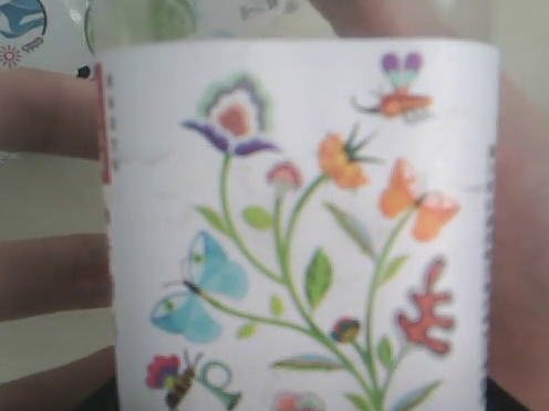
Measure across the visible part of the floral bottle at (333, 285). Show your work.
Real size ≈ 5.3 cm
Opposite edges: (114, 285), (487, 285)
Size in the image = 487 - 114 = 373 px
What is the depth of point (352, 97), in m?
0.07
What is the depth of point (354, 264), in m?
0.07
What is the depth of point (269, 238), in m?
0.07
